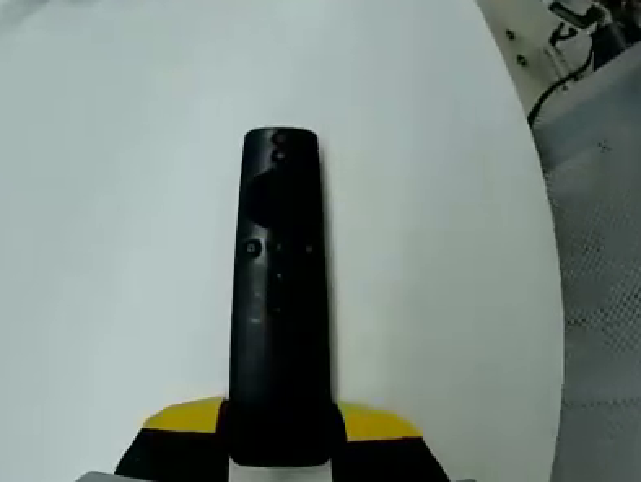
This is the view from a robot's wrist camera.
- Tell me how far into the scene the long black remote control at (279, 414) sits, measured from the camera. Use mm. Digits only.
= 105
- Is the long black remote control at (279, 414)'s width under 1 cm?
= no
